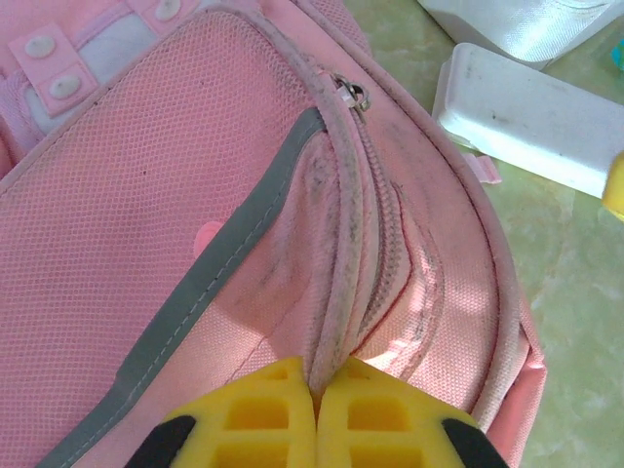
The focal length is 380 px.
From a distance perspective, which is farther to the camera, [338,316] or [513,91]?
[513,91]

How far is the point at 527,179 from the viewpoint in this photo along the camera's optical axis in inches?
13.01

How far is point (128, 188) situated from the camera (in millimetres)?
140

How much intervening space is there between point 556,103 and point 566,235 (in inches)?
4.43

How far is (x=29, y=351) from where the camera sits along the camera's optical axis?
13.3 centimetres

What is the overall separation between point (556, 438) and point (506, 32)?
31.8cm

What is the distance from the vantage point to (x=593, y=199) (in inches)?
13.30

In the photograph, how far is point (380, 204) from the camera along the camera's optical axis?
8.9 cm

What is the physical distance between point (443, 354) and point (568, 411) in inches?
9.65

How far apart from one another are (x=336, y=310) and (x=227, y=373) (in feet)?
0.200

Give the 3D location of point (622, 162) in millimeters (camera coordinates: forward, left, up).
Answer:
(114, -93, 21)

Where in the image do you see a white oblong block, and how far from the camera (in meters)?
(531, 121), 0.311 meters

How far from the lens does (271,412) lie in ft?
0.235

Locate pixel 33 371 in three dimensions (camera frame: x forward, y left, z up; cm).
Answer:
(13.2, 9.7, -4.8)

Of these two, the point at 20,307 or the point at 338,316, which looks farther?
the point at 20,307

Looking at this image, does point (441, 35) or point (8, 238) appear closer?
point (8, 238)

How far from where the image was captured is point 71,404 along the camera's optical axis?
0.430 ft

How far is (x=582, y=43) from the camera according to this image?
0.400 m
